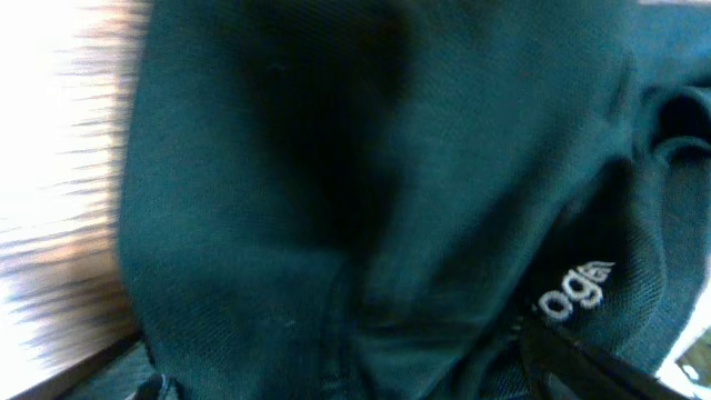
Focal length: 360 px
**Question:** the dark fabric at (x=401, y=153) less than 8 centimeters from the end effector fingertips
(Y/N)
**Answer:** Y.

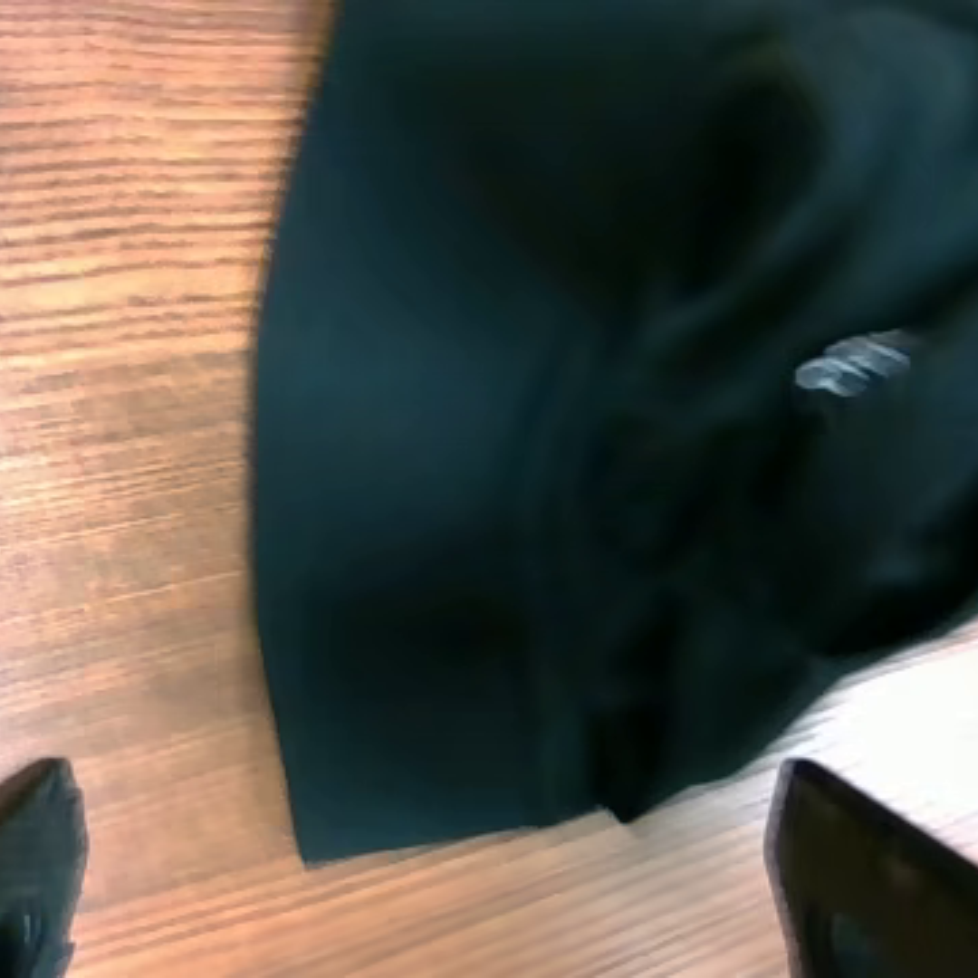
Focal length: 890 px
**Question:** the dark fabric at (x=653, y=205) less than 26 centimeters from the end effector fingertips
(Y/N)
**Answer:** Y.

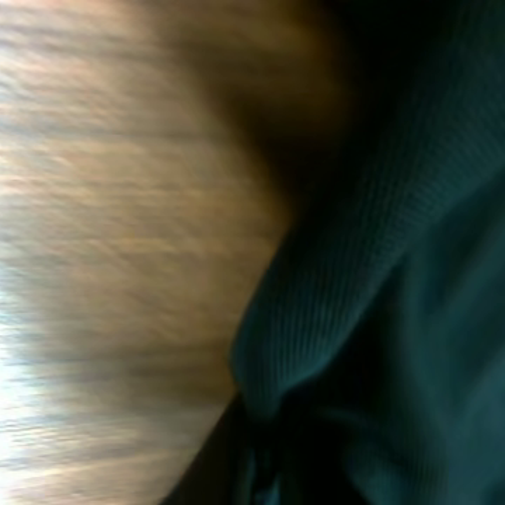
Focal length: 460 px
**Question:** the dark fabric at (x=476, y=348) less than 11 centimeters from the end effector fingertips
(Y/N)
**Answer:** Y.

